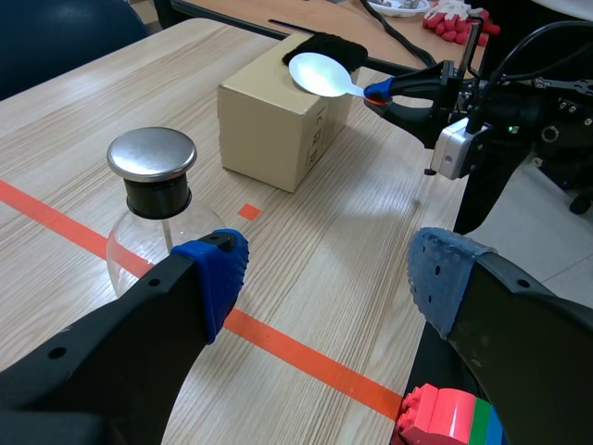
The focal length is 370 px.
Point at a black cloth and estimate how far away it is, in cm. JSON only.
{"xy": [326, 44], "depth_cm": 42.2}
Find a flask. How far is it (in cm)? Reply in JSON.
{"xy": [153, 198], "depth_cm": 21.7}
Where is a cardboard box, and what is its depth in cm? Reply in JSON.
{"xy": [270, 121], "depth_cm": 37.0}
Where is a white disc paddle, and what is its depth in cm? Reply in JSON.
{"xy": [315, 73], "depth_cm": 38.4}
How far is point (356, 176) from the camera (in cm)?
45.2
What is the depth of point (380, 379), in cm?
29.0
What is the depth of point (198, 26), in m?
0.696
